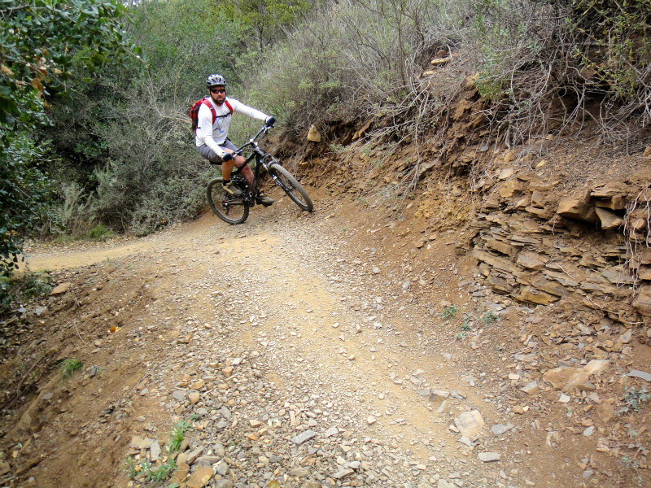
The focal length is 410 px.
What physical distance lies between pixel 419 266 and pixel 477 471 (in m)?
2.36

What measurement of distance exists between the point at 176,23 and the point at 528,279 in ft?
36.7

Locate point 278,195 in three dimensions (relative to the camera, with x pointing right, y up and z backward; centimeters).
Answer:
(-92, 96, -816)

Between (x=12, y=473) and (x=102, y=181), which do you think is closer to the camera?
(x=12, y=473)

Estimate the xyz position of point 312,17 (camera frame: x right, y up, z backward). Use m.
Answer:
(-0.32, 5.36, -9.77)

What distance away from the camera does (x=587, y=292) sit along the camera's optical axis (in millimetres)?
3295

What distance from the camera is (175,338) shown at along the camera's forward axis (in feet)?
13.8

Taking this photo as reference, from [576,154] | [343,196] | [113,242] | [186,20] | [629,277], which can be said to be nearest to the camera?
[629,277]

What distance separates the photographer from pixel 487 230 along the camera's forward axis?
4.21 m

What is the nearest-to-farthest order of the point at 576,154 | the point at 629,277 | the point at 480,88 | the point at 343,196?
the point at 629,277
the point at 576,154
the point at 480,88
the point at 343,196

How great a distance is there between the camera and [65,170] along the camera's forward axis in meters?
9.73

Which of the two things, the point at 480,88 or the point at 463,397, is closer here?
the point at 463,397

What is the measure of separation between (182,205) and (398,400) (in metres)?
6.90

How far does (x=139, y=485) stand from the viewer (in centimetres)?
277

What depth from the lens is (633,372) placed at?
2.83 m

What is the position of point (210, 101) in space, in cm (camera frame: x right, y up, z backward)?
(-174, 216, -625)

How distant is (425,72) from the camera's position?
19.2 ft

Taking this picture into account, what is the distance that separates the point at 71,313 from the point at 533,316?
5.21 meters

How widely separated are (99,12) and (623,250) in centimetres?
412

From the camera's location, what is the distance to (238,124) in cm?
902

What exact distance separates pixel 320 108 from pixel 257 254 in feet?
11.2

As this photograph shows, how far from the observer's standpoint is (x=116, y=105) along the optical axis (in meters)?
9.94
